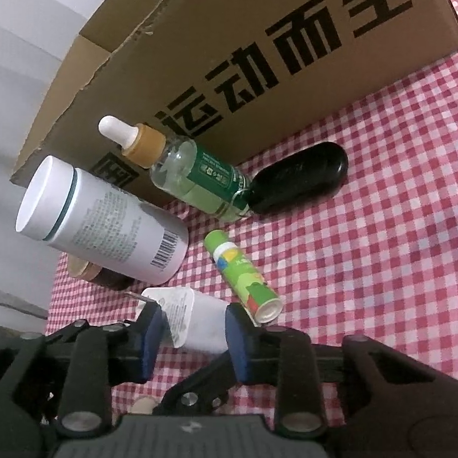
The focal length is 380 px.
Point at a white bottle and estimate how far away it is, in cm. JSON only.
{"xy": [73, 210], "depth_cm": 20.4}
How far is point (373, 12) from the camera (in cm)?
13.1
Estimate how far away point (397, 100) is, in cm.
16.3
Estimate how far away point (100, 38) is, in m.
0.382
